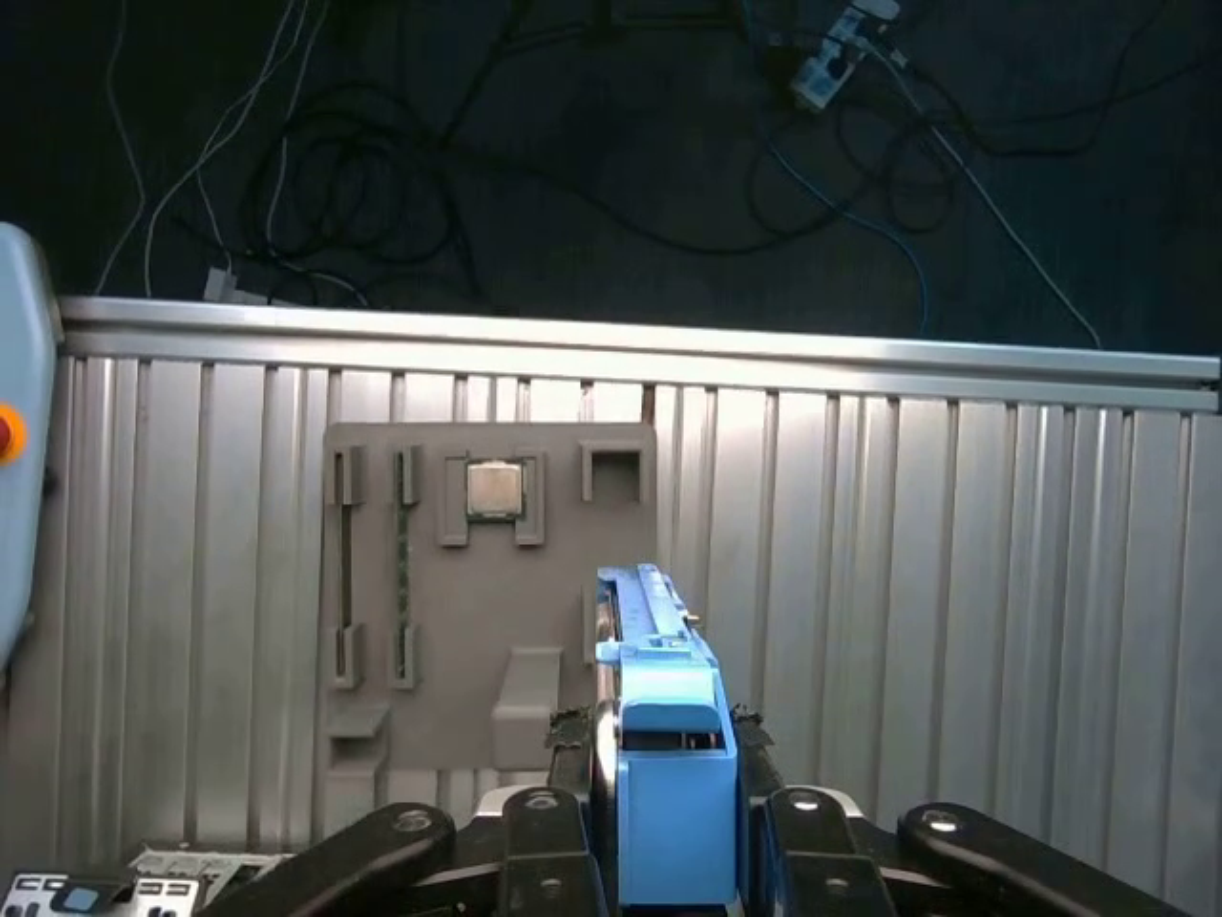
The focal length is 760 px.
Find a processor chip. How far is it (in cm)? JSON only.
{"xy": [493, 490], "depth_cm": 46.0}
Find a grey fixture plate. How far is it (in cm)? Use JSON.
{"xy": [430, 633], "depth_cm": 47.2}
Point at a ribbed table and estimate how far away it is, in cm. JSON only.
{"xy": [955, 575], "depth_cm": 49.1}
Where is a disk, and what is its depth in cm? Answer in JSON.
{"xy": [669, 812], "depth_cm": 12.5}
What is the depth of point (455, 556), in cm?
47.2
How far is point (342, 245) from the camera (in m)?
1.296
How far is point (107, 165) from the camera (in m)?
1.298
